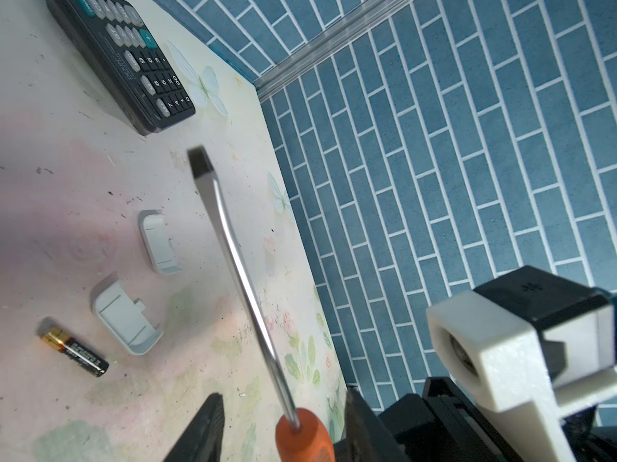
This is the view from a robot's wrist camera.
### If a robot cleared objects in order of distance from the camera, nearest first, would the black calculator be cleared before the battery seen at (59,339)?
no

### Should a person facing the camera turn right to look at the battery seen at (59,339)?
yes

### If objects in the photo were listed from top to bottom, which of the battery seen at (59,339) or the black calculator would come later?
the battery

### If the camera turned away from the black calculator by mistake, from which edge of the view would the black calculator leave, left or right?
left

### Scanning this photo from top to bottom, which of the battery seen at (59,339) or the black calculator do you reach last?
the battery

